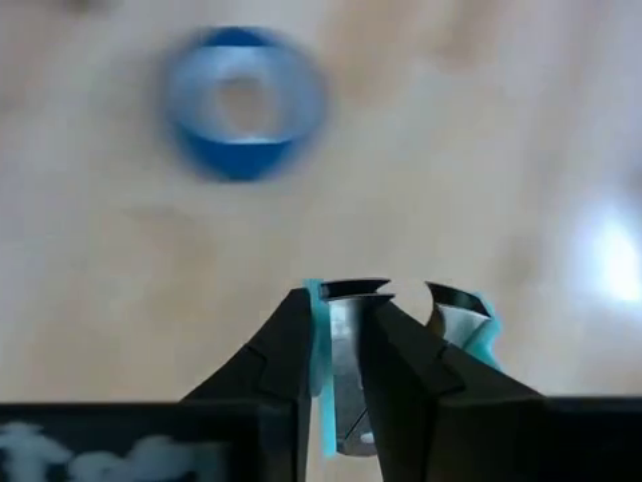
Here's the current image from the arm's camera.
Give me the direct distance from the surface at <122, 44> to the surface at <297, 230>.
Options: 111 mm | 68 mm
111 mm
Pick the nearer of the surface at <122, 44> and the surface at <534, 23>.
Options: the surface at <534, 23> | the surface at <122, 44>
the surface at <122, 44>
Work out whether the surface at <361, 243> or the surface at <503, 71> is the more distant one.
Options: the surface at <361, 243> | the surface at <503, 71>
the surface at <503, 71>
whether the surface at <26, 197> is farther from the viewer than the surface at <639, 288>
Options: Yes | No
No
